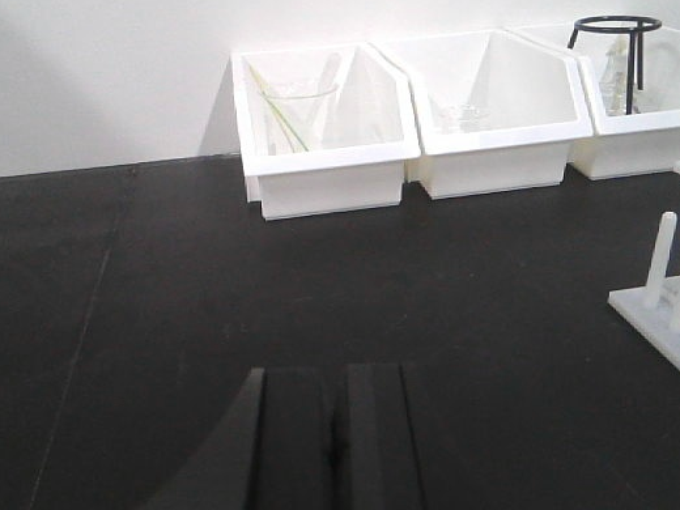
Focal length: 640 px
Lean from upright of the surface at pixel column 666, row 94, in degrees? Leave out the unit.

8

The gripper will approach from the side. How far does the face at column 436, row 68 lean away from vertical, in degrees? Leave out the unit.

3

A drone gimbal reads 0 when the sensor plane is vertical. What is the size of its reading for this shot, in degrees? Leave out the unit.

28

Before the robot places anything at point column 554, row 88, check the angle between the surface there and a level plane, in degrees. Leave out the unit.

83

